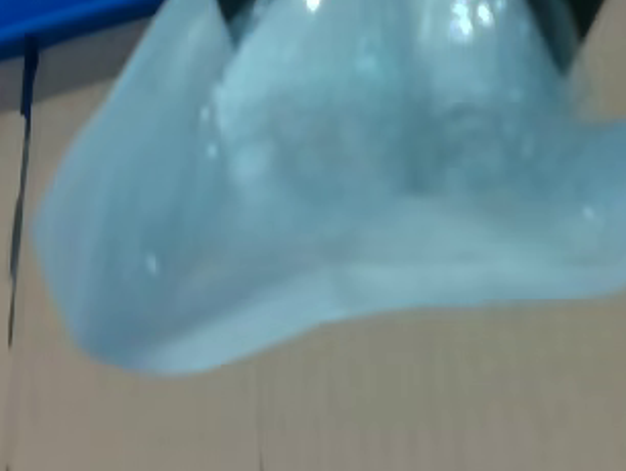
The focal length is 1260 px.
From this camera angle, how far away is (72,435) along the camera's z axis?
35.3 centimetres

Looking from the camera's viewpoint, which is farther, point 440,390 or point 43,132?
point 43,132

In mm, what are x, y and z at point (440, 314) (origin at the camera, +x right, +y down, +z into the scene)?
(33, 21, 332)

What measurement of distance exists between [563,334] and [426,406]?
3.9cm

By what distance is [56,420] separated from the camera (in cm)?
35.6

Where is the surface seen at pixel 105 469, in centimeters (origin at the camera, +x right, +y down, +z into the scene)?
(-5.5, 6.2, 34.4)

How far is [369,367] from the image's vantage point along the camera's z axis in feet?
1.089

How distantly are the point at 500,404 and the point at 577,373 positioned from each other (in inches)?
0.81

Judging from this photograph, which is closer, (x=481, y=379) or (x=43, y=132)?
(x=481, y=379)

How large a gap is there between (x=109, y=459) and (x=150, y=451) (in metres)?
0.012

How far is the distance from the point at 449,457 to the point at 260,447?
5.0 centimetres

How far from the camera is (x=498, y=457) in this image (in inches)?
12.21

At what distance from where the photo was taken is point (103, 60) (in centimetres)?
41.3

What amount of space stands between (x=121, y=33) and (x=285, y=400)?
0.483ft

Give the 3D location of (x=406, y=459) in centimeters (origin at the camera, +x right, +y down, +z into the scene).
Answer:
(2.3, 5.5, 31.8)

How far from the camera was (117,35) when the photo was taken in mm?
416

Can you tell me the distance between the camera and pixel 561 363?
1.033 feet

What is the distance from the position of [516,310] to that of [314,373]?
0.056 meters

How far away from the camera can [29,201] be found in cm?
39.6

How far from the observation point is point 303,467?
1.070ft
